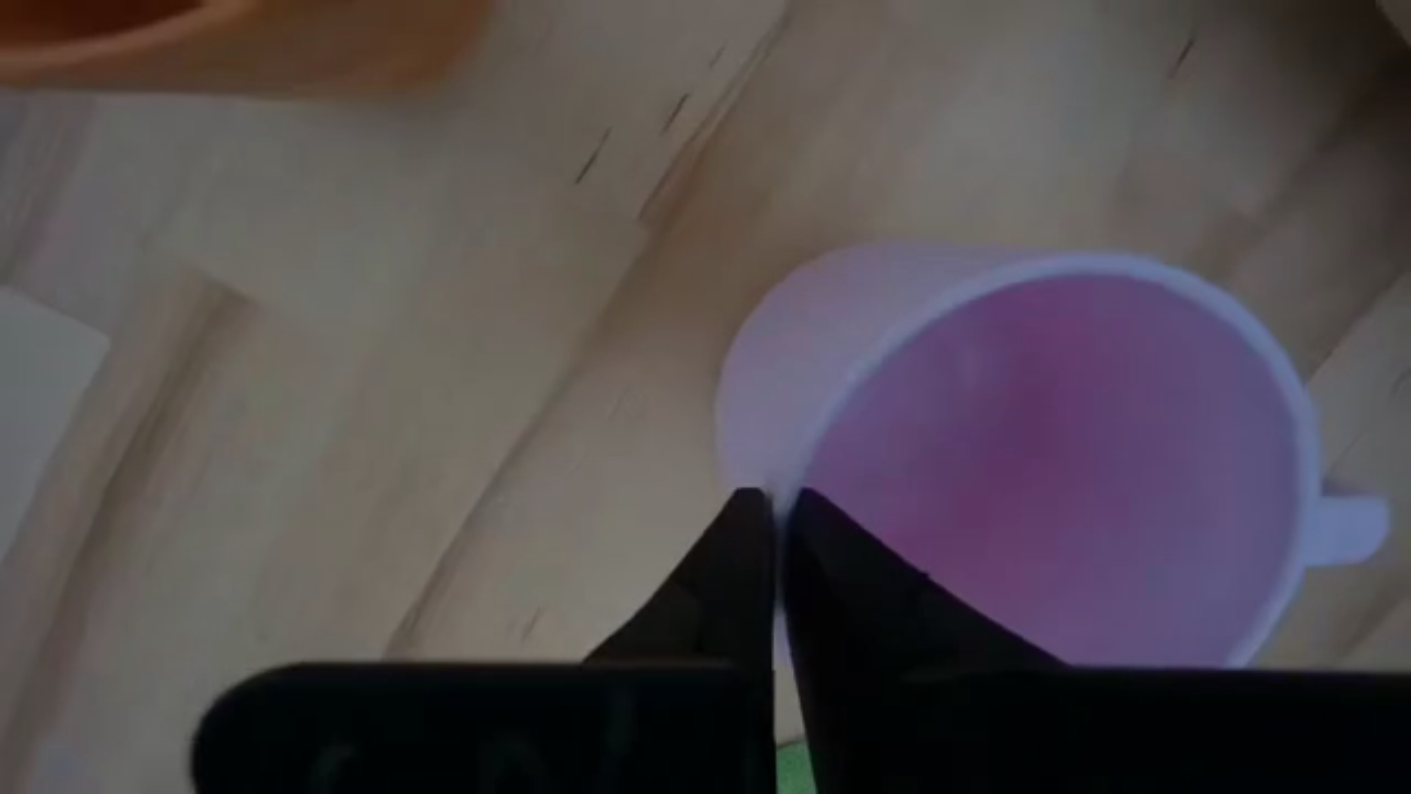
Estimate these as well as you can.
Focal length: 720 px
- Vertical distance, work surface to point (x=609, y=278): 0.0 cm
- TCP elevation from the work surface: 8.6 cm
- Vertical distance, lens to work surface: 18.3 cm
